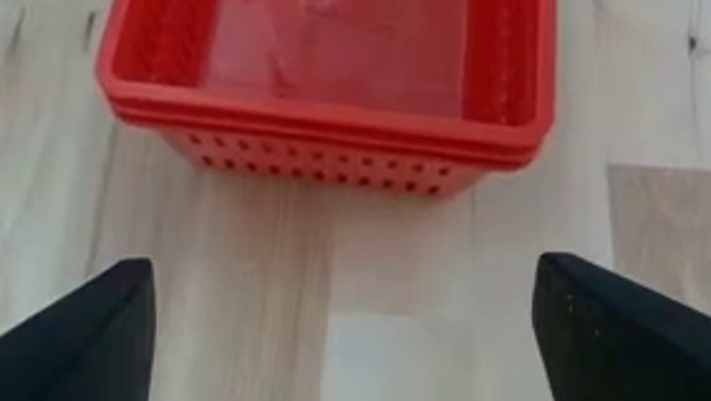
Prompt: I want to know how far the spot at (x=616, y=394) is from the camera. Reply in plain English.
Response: The distance from the camera to the spot at (x=616, y=394) is 9.0cm.

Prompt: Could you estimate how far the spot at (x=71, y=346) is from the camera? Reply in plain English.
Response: The spot at (x=71, y=346) lies at roughly 7.7cm from the camera.

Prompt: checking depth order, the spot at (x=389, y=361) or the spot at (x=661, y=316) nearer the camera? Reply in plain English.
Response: Of the spot at (x=389, y=361) and the spot at (x=661, y=316), the camera is closer to the spot at (x=661, y=316).

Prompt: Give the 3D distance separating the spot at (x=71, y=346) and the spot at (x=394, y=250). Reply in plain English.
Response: The Euclidean distance from the spot at (x=71, y=346) to the spot at (x=394, y=250) measures 19.3cm.

